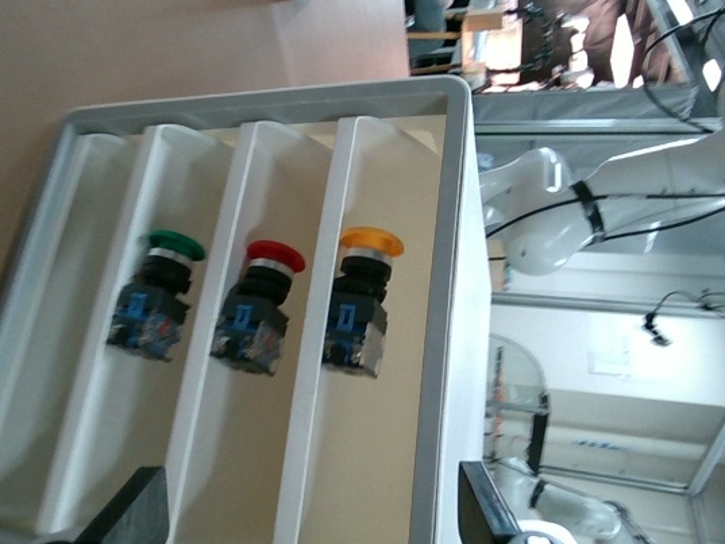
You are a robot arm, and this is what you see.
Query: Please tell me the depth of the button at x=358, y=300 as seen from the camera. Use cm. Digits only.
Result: 27.9
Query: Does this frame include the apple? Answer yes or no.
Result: No
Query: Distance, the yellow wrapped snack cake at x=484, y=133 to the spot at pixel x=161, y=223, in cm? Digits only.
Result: No yellow wrapped snack cake in view
